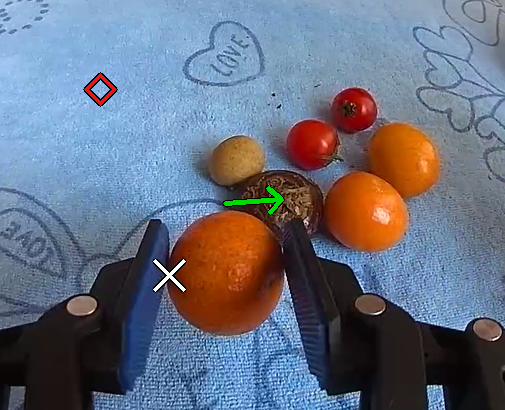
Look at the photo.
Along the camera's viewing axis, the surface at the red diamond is 9.4 inches out.
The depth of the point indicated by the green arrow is 7.1 inches.
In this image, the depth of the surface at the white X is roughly 4.6 inches.
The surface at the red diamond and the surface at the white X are 6.7 inches apart.
